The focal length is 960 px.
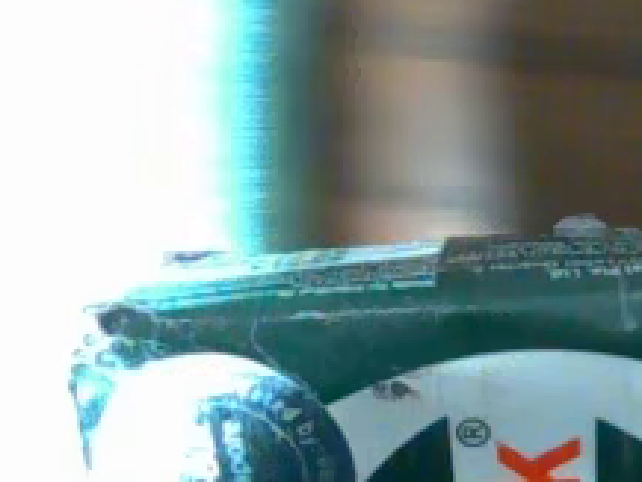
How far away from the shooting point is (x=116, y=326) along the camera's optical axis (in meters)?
0.067

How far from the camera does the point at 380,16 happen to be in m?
0.109

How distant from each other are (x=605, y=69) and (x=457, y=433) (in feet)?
0.160

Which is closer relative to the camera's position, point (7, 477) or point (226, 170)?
point (226, 170)

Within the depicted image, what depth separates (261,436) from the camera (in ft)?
0.215

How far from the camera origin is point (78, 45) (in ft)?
0.440

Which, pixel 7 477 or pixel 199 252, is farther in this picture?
pixel 7 477

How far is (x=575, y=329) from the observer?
0.200 feet

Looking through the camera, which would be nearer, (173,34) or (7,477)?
(173,34)

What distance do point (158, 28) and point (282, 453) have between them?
7.4cm

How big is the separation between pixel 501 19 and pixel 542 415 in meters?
0.052

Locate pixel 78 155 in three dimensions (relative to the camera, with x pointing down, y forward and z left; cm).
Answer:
(-1.1, 13.9, 3.2)

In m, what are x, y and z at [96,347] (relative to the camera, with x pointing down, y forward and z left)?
(0.007, 0.067, 0.014)

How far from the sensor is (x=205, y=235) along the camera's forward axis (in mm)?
131

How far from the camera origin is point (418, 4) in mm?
106

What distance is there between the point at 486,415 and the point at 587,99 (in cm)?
4.7

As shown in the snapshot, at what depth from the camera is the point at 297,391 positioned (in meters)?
0.065

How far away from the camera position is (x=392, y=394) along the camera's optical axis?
2.51 inches

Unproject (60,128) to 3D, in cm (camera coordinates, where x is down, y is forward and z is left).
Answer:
(-1.5, 14.0, 3.4)
